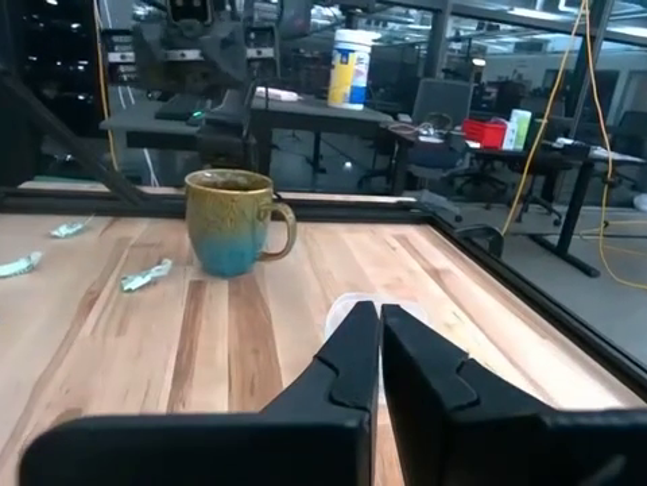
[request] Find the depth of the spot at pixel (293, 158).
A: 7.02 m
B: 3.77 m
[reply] B
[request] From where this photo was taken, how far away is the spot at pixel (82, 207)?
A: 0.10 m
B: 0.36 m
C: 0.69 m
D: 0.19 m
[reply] C
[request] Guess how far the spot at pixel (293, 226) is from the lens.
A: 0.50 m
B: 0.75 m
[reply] A
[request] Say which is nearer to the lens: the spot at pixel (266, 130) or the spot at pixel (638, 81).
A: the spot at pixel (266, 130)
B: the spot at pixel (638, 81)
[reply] A
